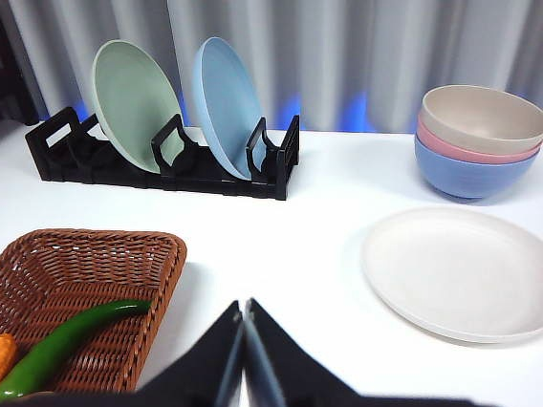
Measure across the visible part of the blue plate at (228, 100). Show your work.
Real span ≈ 18.6 cm
Edges: (215, 37), (241, 177)
Apparent span = √((241 − 215)² + (177 − 37)²) = 142 px
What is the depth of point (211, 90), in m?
0.577
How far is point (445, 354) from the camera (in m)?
0.398
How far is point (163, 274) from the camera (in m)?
0.413
